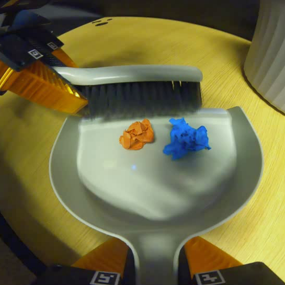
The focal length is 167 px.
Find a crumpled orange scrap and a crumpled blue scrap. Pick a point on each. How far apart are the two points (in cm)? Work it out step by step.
Crumpled orange scrap: pixel (136, 134), depth ≈ 18.6 cm
Crumpled blue scrap: pixel (186, 138), depth ≈ 17.9 cm
Offset in the image plane ≈ 5.5 cm
Depth offset = 18.6 − 17.9 = 0.7 cm
Total distance = √(offset in the image plane² + depth offset²) = √(5.5² + 0.7²) = 5.5 cm
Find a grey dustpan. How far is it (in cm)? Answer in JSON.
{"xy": [154, 186], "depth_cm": 17.7}
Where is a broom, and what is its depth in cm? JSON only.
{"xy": [133, 89], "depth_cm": 16.4}
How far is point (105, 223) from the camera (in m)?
0.135
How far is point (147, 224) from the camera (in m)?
0.150
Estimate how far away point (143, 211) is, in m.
0.165
